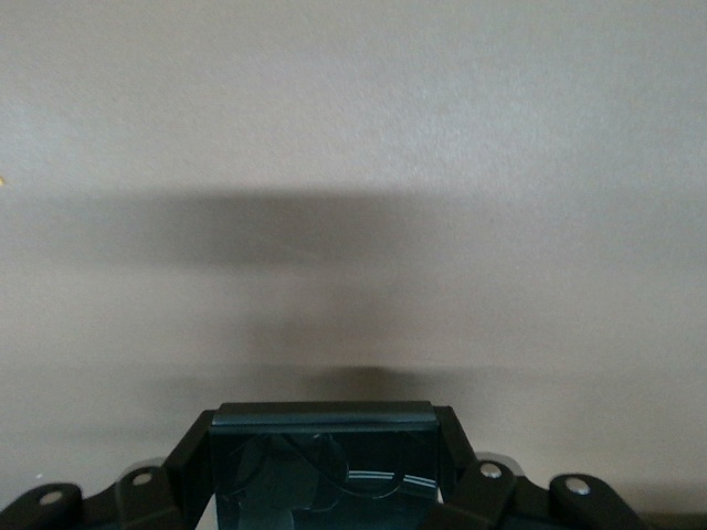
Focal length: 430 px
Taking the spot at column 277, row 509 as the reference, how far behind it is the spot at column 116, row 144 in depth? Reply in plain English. Looks like 0.029 m.
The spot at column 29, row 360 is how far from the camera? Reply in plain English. Estimated at 0.179 m.
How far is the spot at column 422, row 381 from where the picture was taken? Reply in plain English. Somewhere near 0.177 m.
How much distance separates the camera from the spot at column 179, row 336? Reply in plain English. Close to 0.175 m.
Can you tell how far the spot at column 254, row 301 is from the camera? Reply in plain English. 0.172 m from the camera.
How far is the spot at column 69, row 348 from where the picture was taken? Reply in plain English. The camera is 0.177 m from the spot at column 69, row 348.
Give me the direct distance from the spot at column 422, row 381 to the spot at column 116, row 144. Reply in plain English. Around 0.152 m.
